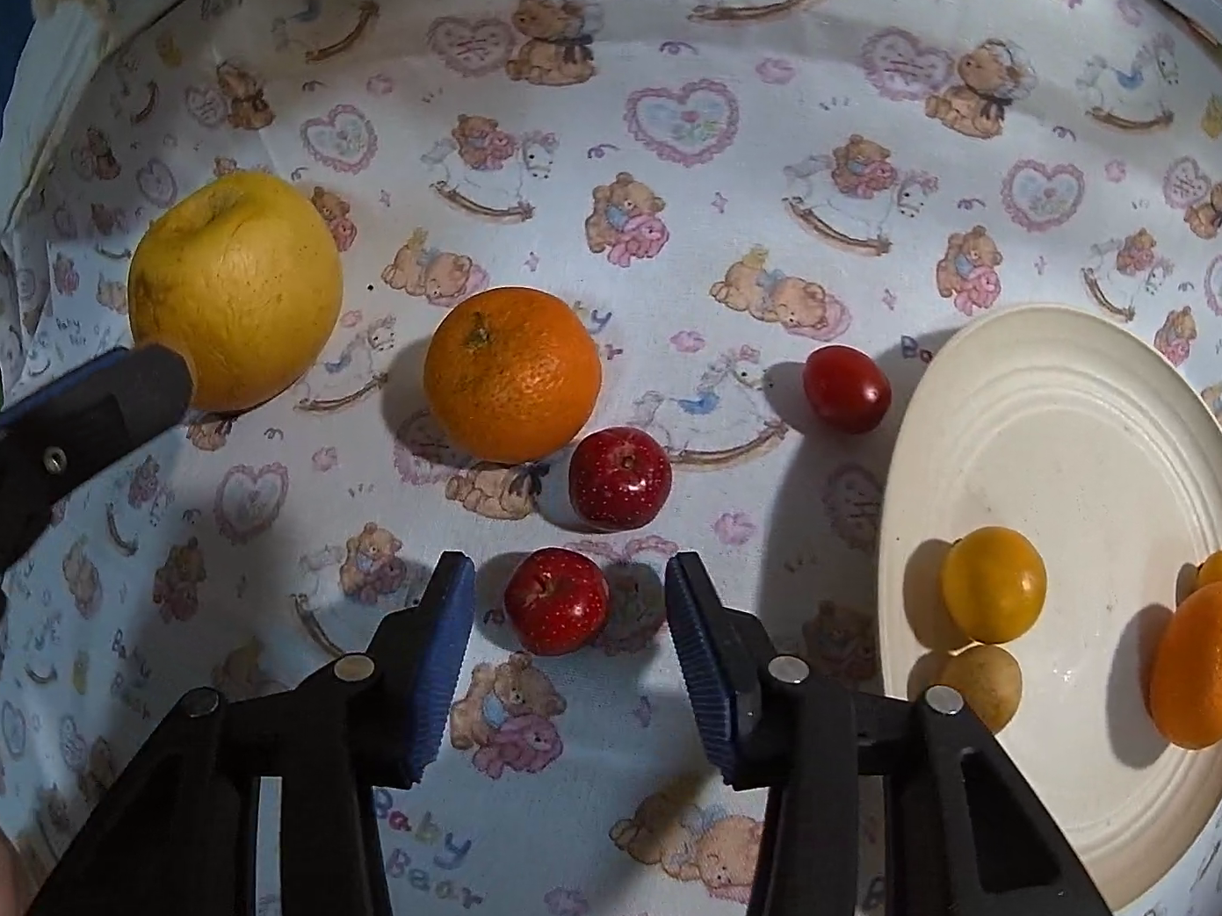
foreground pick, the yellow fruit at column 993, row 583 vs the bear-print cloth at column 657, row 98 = yellow fruit
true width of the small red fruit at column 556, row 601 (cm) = 2.5
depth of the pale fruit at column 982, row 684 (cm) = 8.4
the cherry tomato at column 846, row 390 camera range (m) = 0.136
